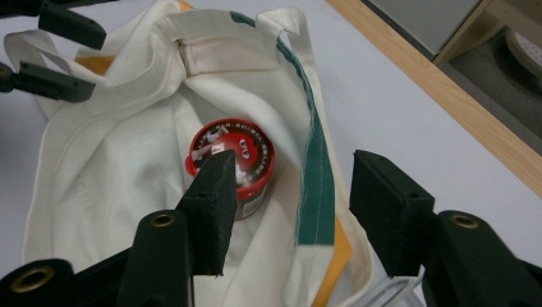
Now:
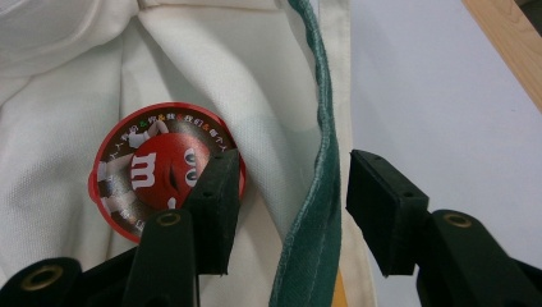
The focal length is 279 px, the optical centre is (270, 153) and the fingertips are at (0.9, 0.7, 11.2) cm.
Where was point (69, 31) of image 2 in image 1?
[154, 89]
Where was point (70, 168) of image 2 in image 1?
[160, 170]
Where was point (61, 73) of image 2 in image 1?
[136, 118]
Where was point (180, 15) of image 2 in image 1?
[213, 78]
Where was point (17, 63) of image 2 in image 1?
[120, 110]
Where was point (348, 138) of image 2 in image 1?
[330, 145]
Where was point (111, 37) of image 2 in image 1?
[170, 94]
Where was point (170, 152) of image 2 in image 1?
[231, 142]
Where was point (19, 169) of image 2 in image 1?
[135, 169]
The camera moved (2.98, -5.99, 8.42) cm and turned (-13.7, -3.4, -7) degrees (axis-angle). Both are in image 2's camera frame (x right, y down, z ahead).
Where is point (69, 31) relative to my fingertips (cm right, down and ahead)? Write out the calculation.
Match in image 1: (154, 89)
Lens distortion: small
Without the rotation = (154, 89) rotated by (13.7, 3.4, 7) degrees = (176, 1)
Parallax in x = 176 - 69 = 107 px
Pixels from centre = 176 - 270 = -94 px
Depth = (focal length · move right - pixels from centre · move ahead) / parallax = (279 · 2.98 - (-94) · 8.42) / 107 = (831.42 - (-791.48)) / 107 = 1622.9 / 107 = 15.2 cm
Right of the camera ≈ -11.1 cm
Down from the camera ≈ -6.7 cm
Offset = (right, down, depth) - fingertips = (-11.1, -6.7, 15.2) - (0.9, 0.7, 11.2) = (-12.0, -7.4, 4.0) cm
Between the fingers? no
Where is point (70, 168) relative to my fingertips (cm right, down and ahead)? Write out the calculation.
Match in image 1: (160, 170)
Lens distortion: small
Without the rotation = (160, 170) rotated by (13.7, 3.4, 7) degrees = (180, 91)
Parallax in x = 180 - 70 = 110 px
Pixels from centre = 180 - 270 = -90 px
Depth = (focal length · move right - pixels from centre · move ahead) / parallax = (279 · 2.98 - (-90) · 8.42) / 110 = (831.42 - (-757.8)) / 110 = 1589.22 / 110 = 14.4 cm
Right of the camera = (x - centre x) · depth / focal length = (70 - 270) · 14.4 / 279 = -10.3 cm
Down from the camera = (y - centre y) · depth / focal length = (168 - 153) · 14.4 / 279 = 0.8 cm
Offset = (right, down, depth) - fingertips = (-10.3, 0.8, 14.4) - (0.9, 0.7, 11.2) = (-11.2, 0.1, 3.2) cm
Between the fingers? no
